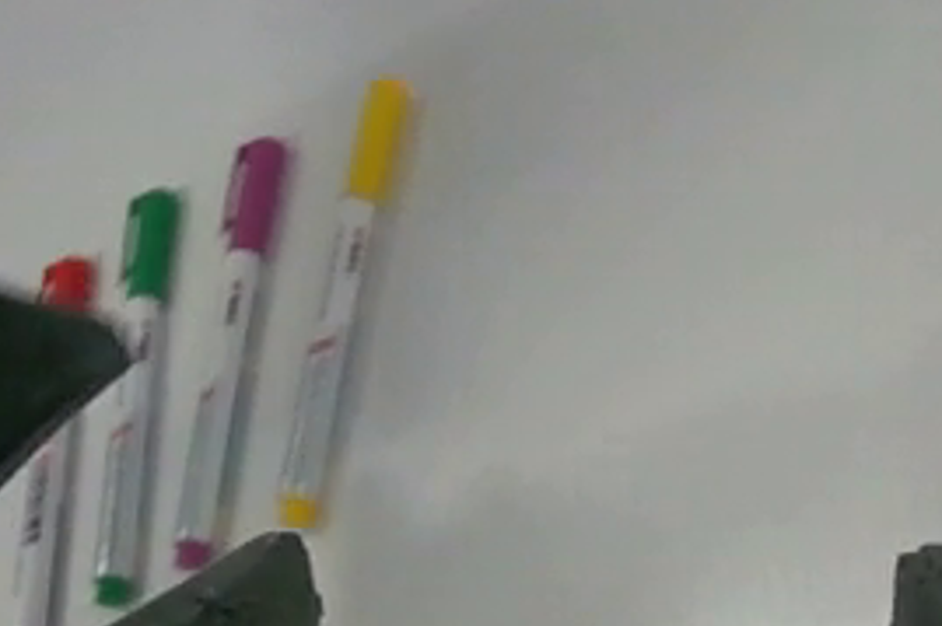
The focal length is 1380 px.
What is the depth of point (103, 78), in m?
0.501
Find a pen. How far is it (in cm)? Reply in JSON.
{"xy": [260, 162], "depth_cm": 43.4}
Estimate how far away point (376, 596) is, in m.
0.365
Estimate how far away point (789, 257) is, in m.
0.346
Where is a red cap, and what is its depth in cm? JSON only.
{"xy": [82, 274], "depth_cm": 45.9}
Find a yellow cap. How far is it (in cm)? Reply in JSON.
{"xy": [386, 103], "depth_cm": 42.0}
